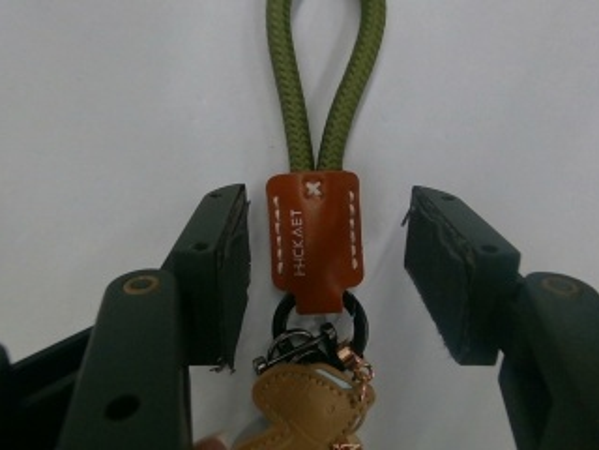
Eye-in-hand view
Question: What's the distance from my viewpoint to the keychain located at <315, 237>?
Answer: Around 11.0 centimetres.

Question: What's the camera's distance to the tan leather charm located at <313, 405>?
Answer: Depth: 11.2 centimetres.

Question: Give me the depth of the point at <571, 242>.
Answer: The depth is 13.2 centimetres.

Question: Calculate the distance from the point at <332, 119> to the tan leather charm located at <313, 405>.
Answer: About 7.9 centimetres.

Question: Is the point at <584, 390> nearer the camera than the point at <356, 426>, or is it the reverse?
Answer: It's the point at <584, 390>.

